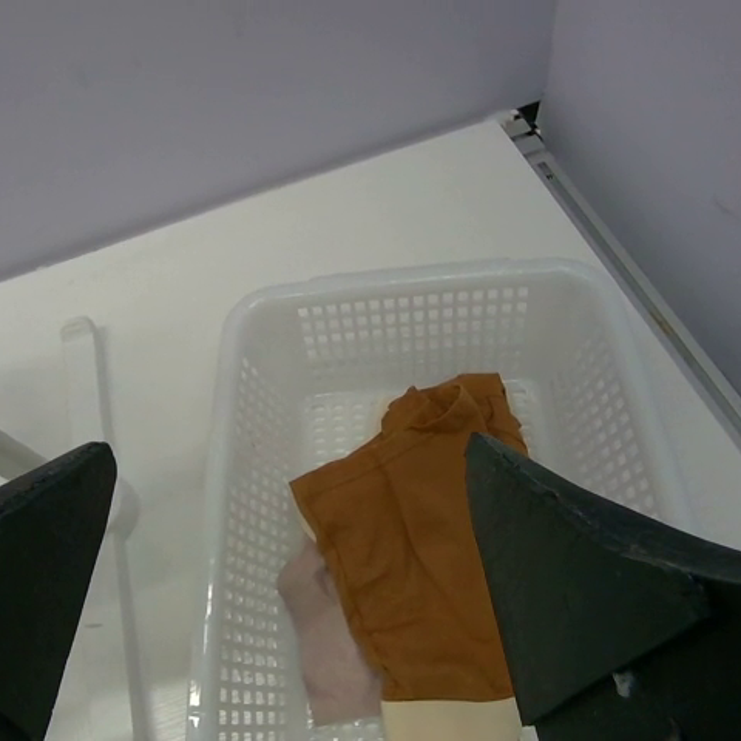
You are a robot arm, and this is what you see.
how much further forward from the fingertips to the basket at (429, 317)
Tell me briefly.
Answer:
Roughly 23.4 cm.
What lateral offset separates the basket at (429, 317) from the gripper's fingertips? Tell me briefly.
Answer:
My estimate is 9.4 cm right.
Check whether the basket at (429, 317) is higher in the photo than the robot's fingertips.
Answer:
Yes.
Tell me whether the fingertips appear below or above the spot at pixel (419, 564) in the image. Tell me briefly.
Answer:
In the image, the fingertips are above the spot at pixel (419, 564).
